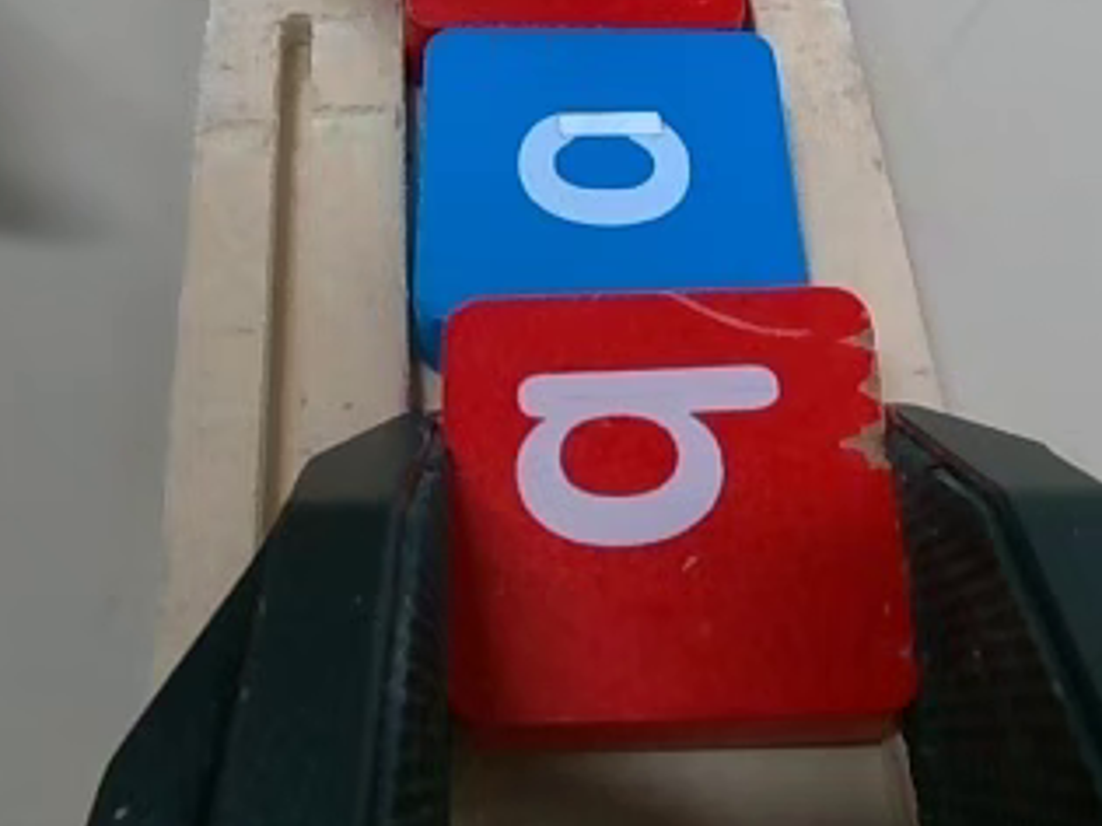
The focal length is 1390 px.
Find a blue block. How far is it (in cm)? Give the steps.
Position in the image: (596, 159)
Edges: (417, 198), (787, 144)
Size in the image = sqrt((787 - 417)^2 + (198 - 144)^2) = 374 px
True size: about 3.1 cm
Distance from the camera = focal length * true size / size in the image = 1390 * 3.1 / 374 = 11.5 cm
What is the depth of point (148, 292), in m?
0.116
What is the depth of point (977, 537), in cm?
7.7
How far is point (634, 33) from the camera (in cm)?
12.2
